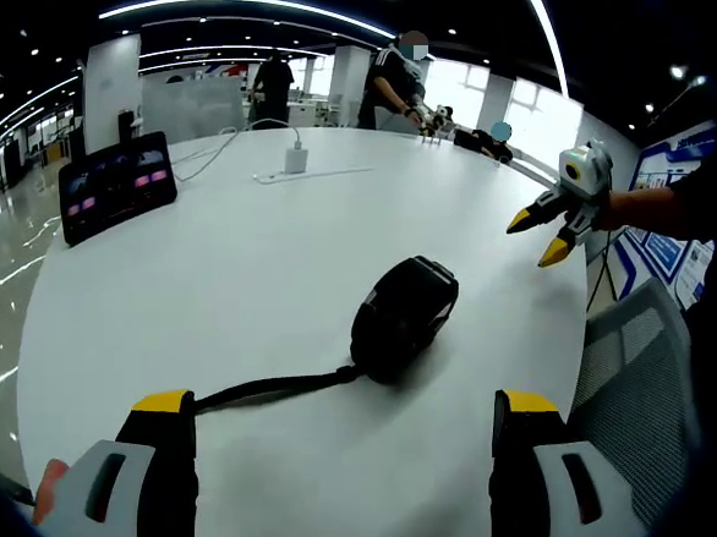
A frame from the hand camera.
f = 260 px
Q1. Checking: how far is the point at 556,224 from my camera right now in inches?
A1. Somewhere near 27.9 inches.

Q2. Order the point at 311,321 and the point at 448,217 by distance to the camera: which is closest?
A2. The point at 311,321.

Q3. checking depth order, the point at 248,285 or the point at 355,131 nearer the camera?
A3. I'd say the point at 248,285.

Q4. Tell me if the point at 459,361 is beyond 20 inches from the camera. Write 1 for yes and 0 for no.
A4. 0

